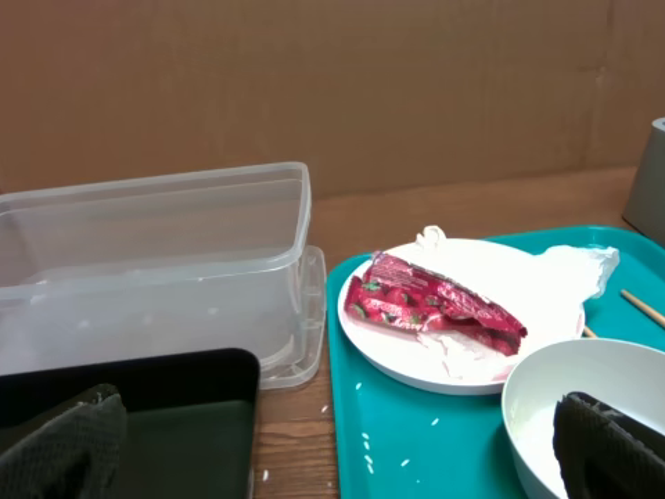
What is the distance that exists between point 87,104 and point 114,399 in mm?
554

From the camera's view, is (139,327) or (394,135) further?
(394,135)

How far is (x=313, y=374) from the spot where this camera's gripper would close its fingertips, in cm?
24.0

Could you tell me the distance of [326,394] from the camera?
31.4cm

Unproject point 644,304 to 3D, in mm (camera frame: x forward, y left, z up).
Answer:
(348, -248, -43)

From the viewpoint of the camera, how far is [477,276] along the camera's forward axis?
0.37 metres

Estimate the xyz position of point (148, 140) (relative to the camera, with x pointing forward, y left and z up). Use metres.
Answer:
(0.567, 0.229, 0.136)

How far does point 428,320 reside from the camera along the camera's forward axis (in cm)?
32.6

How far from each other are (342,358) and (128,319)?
5.99 inches

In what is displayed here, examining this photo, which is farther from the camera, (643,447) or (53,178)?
(53,178)

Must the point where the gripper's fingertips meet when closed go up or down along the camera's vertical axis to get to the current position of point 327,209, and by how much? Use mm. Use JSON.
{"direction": "up", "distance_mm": 84}

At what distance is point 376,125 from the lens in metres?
0.56

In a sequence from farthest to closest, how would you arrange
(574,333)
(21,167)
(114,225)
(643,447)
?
(21,167) → (114,225) → (574,333) → (643,447)

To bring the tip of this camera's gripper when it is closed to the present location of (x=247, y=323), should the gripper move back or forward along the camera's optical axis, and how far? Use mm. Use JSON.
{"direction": "forward", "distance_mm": 216}

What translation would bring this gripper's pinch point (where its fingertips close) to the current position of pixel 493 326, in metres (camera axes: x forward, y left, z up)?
(0.199, -0.106, -0.017)

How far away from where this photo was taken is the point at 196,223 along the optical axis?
1.494ft

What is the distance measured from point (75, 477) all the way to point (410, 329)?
0.912 ft

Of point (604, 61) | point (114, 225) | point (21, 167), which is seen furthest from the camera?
point (21, 167)

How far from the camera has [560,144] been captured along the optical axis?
579 mm

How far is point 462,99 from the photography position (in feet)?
1.80

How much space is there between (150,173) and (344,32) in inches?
11.87

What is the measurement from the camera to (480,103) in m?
0.55

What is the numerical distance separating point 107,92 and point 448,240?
43.2 centimetres

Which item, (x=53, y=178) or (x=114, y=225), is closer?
(x=114, y=225)

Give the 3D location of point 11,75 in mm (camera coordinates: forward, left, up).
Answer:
(526, 372, 202)

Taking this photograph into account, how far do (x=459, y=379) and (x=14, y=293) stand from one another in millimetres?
296

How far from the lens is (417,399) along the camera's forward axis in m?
0.30
